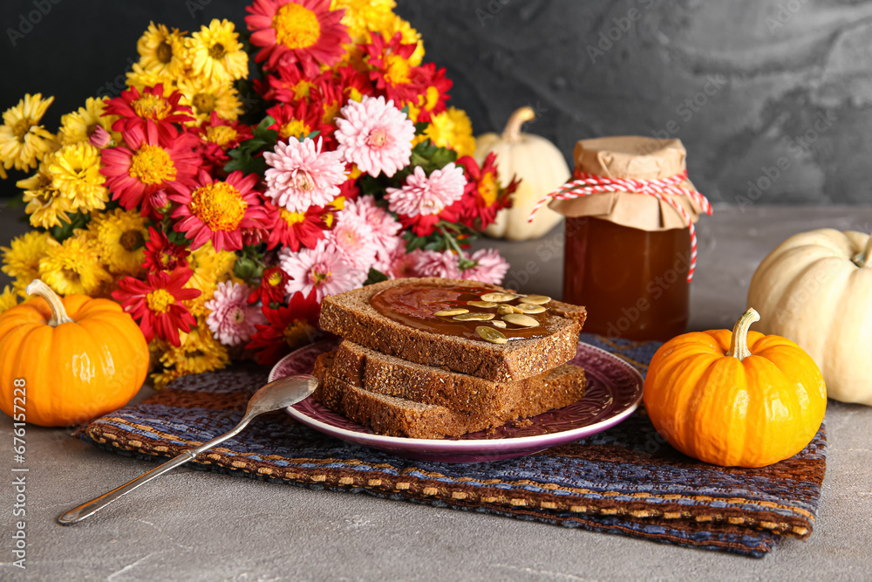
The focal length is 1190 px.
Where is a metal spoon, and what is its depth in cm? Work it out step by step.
Pixel: (255, 407)
Endpoints: (61, 524), (314, 378)
Apparent size = √((314 − 61)² + (524 − 378)²) = 292 px
True size ≈ 13.8 cm
Depth = focal length × true size ÷ apparent size = 1190 × 13.8 ÷ 292 = 56.2 cm
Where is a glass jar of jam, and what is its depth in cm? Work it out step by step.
Pixel: (629, 242)
Endpoints: (627, 137), (632, 338)
Apparent size = √((632 − 627)² + (338 − 137)²) = 201 px
True size ≈ 11.6 cm
Depth = focal length × true size ÷ apparent size = 1190 × 11.6 ÷ 201 = 68.7 cm
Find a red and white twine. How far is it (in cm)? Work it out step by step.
Pixel: (635, 188)
Endpoints: (563, 184), (710, 212)
Apparent size = √((710 − 563)² + (212 − 184)²) = 150 px
True size ≈ 8.4 cm
Depth = focal length × true size ÷ apparent size = 1190 × 8.4 ÷ 150 = 66.6 cm
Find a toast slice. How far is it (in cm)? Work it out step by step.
Pixel: (436, 415)
Endpoints: (321, 402), (582, 394)
Apparent size = √((582 − 321)² + (402 − 394)²) = 261 px
True size ≈ 12.2 cm
Depth = focal length × true size ÷ apparent size = 1190 × 12.2 ÷ 261 = 55.6 cm
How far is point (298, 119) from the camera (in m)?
0.636
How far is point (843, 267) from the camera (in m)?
0.620
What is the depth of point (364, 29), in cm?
68.7
